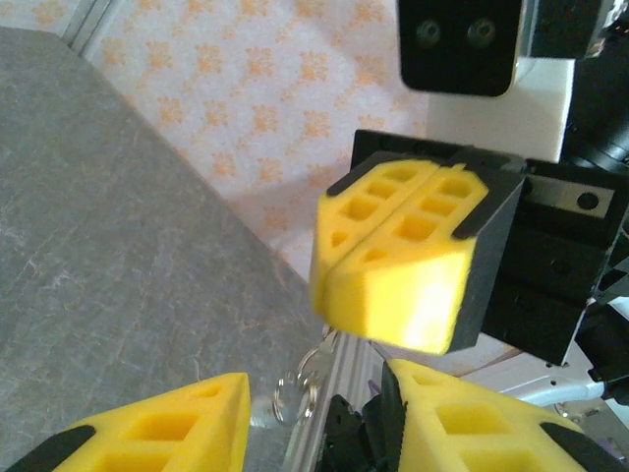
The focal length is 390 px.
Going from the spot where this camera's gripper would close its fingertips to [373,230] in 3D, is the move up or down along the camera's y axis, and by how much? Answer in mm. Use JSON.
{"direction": "up", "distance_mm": 36}

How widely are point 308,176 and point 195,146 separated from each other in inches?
9.03

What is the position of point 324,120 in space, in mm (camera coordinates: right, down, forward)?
(26, -202, 671)

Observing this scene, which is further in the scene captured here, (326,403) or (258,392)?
(326,403)

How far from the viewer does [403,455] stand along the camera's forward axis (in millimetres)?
73

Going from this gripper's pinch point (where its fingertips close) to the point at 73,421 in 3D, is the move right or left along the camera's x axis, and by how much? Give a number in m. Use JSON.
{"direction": "left", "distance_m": 0.207}

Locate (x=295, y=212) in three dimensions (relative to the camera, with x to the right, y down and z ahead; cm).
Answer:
(-2.8, -4.7, 75.0)

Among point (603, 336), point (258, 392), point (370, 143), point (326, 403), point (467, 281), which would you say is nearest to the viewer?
point (467, 281)

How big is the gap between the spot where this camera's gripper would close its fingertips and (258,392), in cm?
45.0

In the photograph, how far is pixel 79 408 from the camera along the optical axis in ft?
1.124

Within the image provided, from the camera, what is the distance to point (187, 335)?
47.8 centimetres

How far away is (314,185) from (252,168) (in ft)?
0.405

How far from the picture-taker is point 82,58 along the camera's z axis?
0.712m

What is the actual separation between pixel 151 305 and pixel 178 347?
0.200 ft

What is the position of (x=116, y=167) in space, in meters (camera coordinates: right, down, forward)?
(-0.287, -0.103, 0.570)

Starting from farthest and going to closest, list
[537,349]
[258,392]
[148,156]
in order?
1. [148,156]
2. [258,392]
3. [537,349]

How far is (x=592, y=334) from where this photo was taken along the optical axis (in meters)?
0.406

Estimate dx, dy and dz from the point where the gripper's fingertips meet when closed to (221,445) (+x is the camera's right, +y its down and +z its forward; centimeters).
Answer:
(-1.7, 0.3, -2.5)

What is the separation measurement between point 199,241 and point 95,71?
1.366 feet

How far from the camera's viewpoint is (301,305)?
2.309 feet

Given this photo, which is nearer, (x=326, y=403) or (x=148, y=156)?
(x=326, y=403)

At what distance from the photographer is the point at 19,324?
349mm

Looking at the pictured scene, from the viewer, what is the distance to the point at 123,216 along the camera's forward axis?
52.2 cm

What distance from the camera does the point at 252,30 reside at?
2.108ft

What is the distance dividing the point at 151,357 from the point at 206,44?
1.728 ft

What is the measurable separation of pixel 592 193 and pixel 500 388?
1.208 feet
